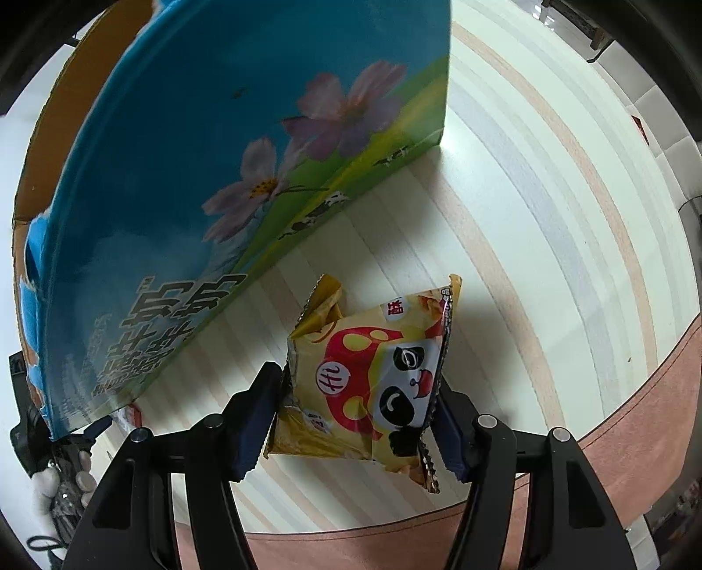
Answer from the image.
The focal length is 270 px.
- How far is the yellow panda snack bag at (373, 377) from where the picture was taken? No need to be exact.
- 84 mm
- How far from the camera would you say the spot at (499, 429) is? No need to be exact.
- 65 mm
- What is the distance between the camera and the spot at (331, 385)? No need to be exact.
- 88 mm
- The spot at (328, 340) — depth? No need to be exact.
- 92 mm
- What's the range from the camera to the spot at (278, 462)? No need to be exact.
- 147 mm
